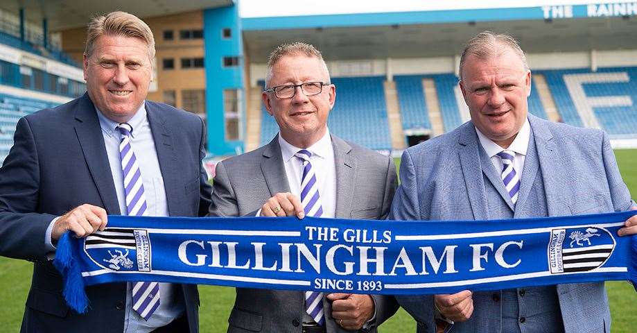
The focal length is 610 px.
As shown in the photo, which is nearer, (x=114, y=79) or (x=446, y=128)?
(x=114, y=79)

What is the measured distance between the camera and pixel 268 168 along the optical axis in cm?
274

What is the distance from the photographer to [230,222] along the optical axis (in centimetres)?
257

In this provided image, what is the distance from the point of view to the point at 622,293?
6066 millimetres

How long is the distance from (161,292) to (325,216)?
31.8 inches

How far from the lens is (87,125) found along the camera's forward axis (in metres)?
2.64

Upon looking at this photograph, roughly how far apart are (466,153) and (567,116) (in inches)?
1392

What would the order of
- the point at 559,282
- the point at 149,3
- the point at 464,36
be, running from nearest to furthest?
the point at 559,282 → the point at 149,3 → the point at 464,36

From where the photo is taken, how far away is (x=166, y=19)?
31469 millimetres

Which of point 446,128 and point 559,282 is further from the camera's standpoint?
point 446,128

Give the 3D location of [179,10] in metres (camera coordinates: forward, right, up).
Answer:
(30.53, -6.97, 7.86)

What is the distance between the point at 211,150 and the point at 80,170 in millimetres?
29358

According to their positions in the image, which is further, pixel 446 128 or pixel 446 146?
pixel 446 128

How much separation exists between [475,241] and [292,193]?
0.79 m

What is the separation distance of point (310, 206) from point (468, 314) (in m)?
0.79

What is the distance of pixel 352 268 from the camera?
255 cm

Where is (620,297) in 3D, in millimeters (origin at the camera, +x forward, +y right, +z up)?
(5910, 2942, -1272)

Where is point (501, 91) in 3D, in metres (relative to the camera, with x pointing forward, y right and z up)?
(2.44, 0.73, 0.30)

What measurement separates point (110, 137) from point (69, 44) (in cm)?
3208

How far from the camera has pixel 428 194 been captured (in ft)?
8.50

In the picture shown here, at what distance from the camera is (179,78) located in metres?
31.9

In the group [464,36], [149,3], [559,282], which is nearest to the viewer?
[559,282]

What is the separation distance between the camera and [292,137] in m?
2.69
